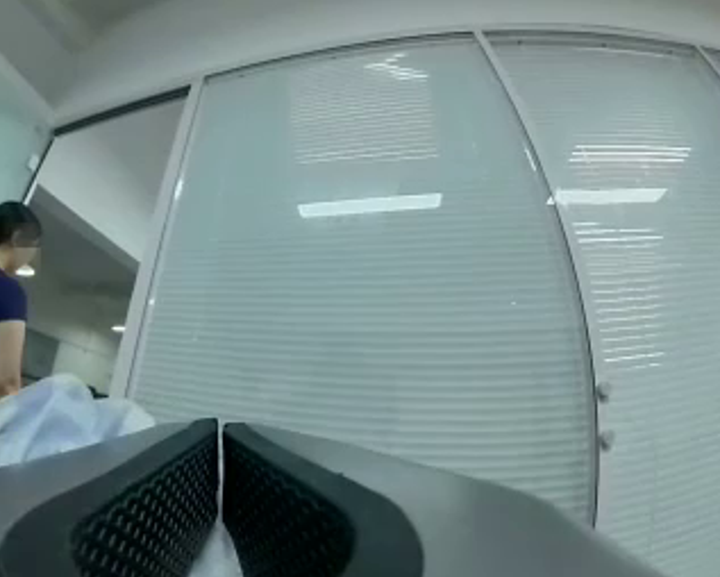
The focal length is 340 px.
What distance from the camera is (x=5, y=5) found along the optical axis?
0.848 metres

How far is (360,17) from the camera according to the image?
123.3cm

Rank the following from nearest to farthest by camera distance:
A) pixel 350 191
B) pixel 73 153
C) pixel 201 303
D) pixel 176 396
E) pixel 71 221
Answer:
1. pixel 176 396
2. pixel 201 303
3. pixel 350 191
4. pixel 73 153
5. pixel 71 221

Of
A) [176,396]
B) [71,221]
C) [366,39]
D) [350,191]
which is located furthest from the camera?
[71,221]

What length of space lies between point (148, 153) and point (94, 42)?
996mm

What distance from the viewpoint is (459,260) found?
82.7 centimetres

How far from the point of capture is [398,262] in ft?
2.724

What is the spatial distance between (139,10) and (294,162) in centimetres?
190.6

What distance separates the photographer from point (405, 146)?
3.138 feet

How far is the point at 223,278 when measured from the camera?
32.71 inches

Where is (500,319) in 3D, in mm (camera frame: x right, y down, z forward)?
(301, 66, 775)

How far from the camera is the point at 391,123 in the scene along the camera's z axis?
991mm

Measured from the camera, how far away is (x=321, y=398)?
28.32 inches

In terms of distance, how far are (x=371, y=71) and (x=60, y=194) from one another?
1.946m

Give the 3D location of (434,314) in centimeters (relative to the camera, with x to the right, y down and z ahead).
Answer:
(16.1, 5.6, 78.3)

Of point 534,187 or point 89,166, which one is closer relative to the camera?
point 534,187

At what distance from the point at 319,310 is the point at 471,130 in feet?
2.181

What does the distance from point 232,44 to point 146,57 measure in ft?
1.760

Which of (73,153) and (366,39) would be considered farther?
(73,153)

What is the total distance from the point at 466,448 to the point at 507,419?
9.8 centimetres

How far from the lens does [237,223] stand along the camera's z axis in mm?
891

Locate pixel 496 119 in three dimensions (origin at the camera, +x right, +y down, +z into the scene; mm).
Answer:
(422, -468, 980)

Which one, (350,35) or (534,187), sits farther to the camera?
(350,35)
